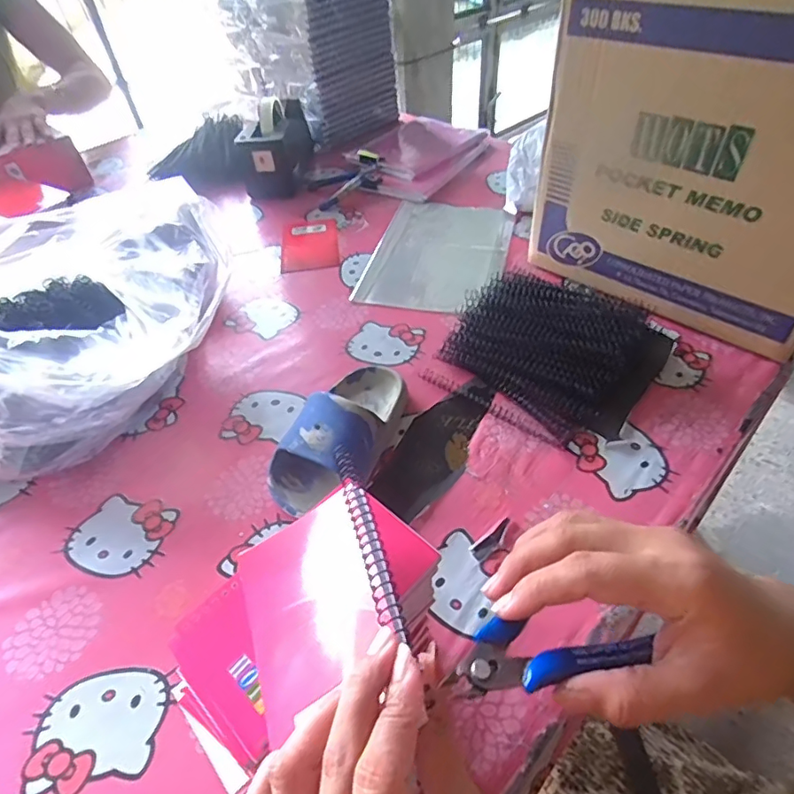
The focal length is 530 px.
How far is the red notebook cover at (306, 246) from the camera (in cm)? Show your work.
Edge pixels: (281, 246), (338, 246)
True span parallel to the image plane ≈ 8.2 cm
Span in the image = 338 − 281 = 57 px
Depth = focal length × true span ÷ span in the image = 530 × 8.2 ÷ 57 = 76.2 cm
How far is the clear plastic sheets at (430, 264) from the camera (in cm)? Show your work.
Edge pixels: (349, 298), (512, 219)
True span parallel to the image plane ≈ 24.6 cm
Span in the image = √((512 − 349)² + (298 − 219)²) = 181 px
Depth = focal length × true span ÷ span in the image = 530 × 24.6 ÷ 181 = 72.0 cm
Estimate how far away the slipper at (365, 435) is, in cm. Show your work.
Edge pixels: (384, 367), (287, 514)
True span parallel to the image plane ≈ 15.8 cm
Span in the image = √((384 − 287)² + (514 − 367)²) = 176 px
Depth = focal length × true span ÷ span in the image = 530 × 15.8 ÷ 176 = 47.6 cm
